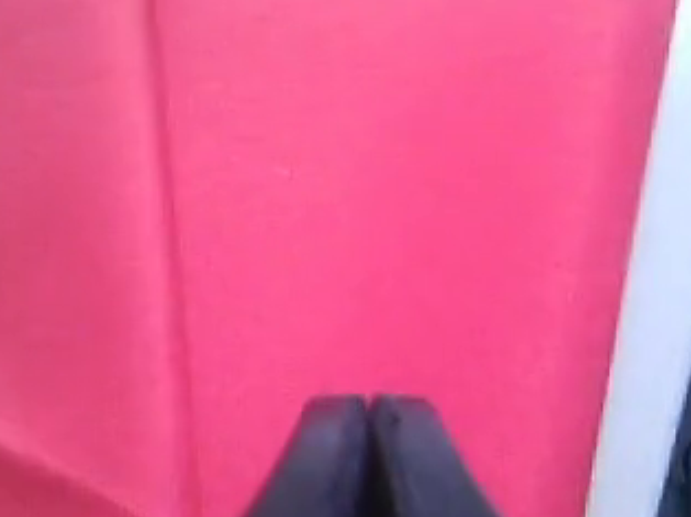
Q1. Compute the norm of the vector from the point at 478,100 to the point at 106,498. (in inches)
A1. about 4.9in

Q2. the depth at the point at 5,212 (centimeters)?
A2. about 23.8cm

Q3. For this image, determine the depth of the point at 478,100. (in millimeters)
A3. about 263mm

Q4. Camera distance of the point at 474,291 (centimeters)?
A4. about 24.2cm

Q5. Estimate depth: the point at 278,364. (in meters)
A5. about 0.233m

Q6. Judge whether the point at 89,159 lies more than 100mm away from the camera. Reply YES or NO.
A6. YES

